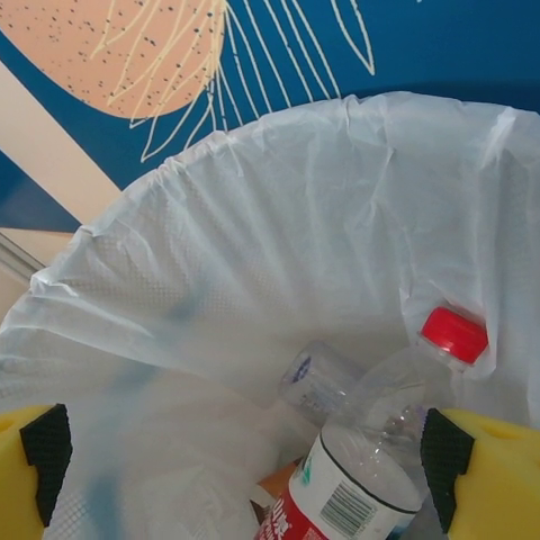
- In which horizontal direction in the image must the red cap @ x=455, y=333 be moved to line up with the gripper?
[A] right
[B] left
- B
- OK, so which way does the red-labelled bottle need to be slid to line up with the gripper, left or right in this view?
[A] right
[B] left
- B
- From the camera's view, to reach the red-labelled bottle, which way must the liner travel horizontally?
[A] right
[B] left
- A
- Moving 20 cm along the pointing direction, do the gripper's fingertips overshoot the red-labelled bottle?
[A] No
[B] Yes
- B
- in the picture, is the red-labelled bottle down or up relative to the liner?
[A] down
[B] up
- A
